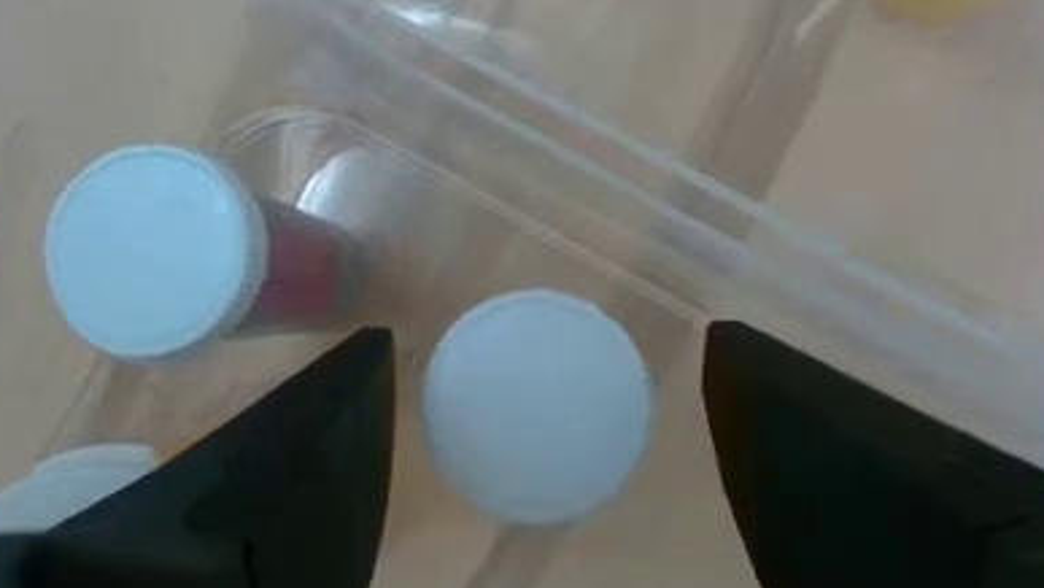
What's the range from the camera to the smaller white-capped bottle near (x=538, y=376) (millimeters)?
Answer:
Around 99 millimeters.
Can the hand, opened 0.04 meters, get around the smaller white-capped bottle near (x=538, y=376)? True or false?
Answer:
true
